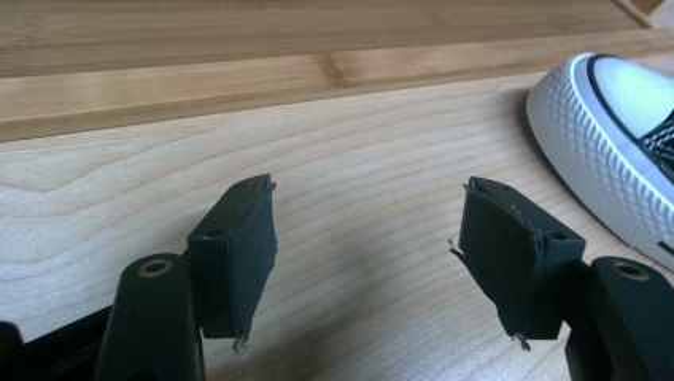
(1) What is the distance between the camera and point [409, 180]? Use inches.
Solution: 6.0 inches
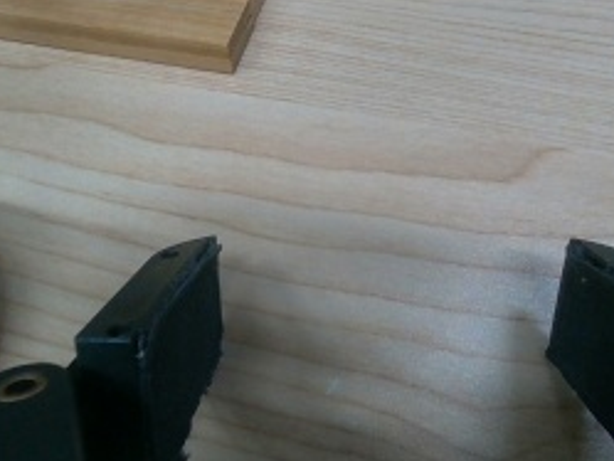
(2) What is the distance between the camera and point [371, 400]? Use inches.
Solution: 3.9 inches
